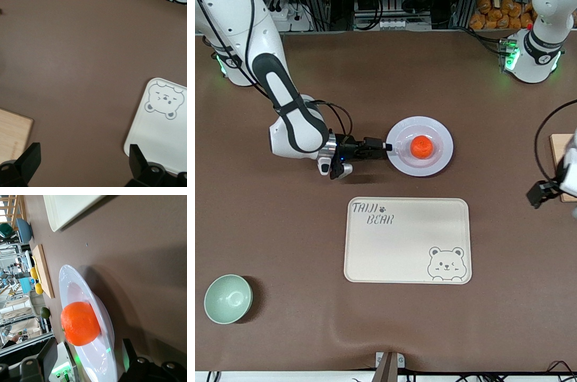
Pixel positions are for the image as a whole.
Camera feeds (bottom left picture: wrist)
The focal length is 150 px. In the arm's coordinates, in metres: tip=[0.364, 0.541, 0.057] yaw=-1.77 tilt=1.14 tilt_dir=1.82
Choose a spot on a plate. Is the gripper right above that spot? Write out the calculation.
Plate: at (102, 351)
Going straight down, the gripper lands at: (104, 338)
Offset right in the picture ≈ -0.047 m
Offset up in the picture ≈ -0.090 m
Picture right, in the arm's axes = (cos(yaw), sin(yaw)) = (cos(-1.77), sin(-1.77)) = (-0.198, -0.980)
Picture up, in the arm's axes = (-sin(yaw), cos(yaw)) = (0.980, -0.198)
Move = offset right × picture right + offset up × picture up = -0.047 × (-0.198, -0.980) + (-0.090) × (0.980, -0.198) = (-0.079, 0.064) m
Goal = tip + move = (0.364, 0.541) + (-0.079, 0.064) = (0.285, 0.605) m
Distance to move = √((-0.079)² + 0.064²) = 0.102 m
Lined up (within 0.02 m)? 0.102 ≥ 0.02, so no
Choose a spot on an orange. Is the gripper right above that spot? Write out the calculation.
Orange: at (79, 323)
Going straight down, the gripper lands at: (104, 338)
Offset right in the picture ≈ -0.065 m
Offset up in the picture ≈ -0.030 m, after correcting for the viewing angle (in raw pixels, the point is above the landing spot)
Picture right, in the arm's axes = (cos(yaw), sin(yaw)) = (cos(-1.77), sin(-1.77)) = (-0.198, -0.980)
Picture up, in the arm's axes = (-sin(yaw), cos(yaw)) = (0.980, -0.198)
Move = offset right × picture right + offset up × picture up = -0.065 × (-0.198, -0.980) + (-0.030) × (0.980, -0.198) = (-0.017, 0.070) m
Goal = tip + move = (0.364, 0.541) + (-0.017, 0.070) = (0.347, 0.611) m
Distance to move = √((-0.017)² + 0.070²) = 0.072 m
Lined up (within 0.02 m)? 0.072 ≥ 0.02, so no
